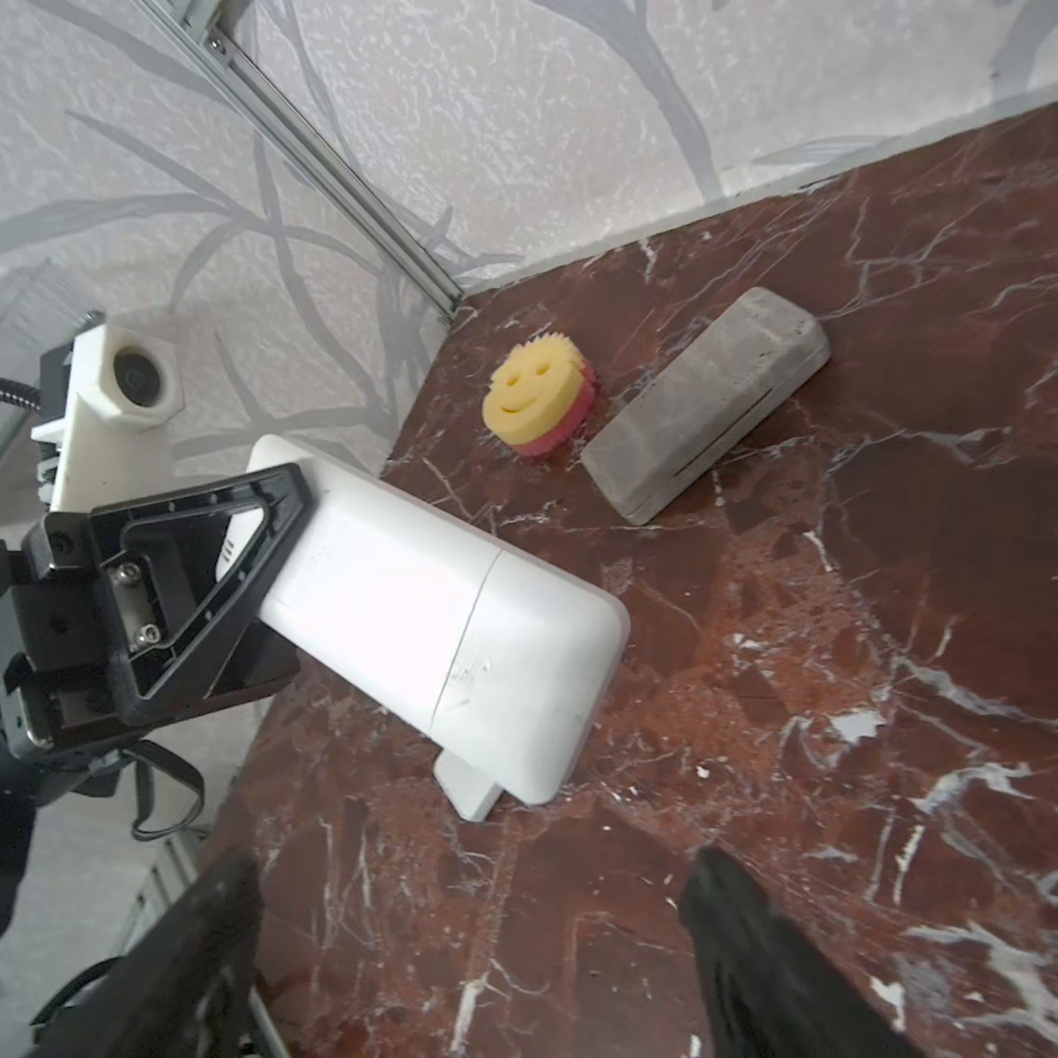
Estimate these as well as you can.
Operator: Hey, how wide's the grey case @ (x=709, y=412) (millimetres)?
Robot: Just about 70 mm.
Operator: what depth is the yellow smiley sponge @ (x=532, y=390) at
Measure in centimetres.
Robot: The camera is 52.1 cm from the yellow smiley sponge @ (x=532, y=390).
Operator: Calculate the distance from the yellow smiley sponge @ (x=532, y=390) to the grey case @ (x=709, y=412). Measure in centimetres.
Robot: It comes to 17.5 cm.
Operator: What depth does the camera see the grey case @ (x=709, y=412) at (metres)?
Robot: I'd estimate 0.383 m.
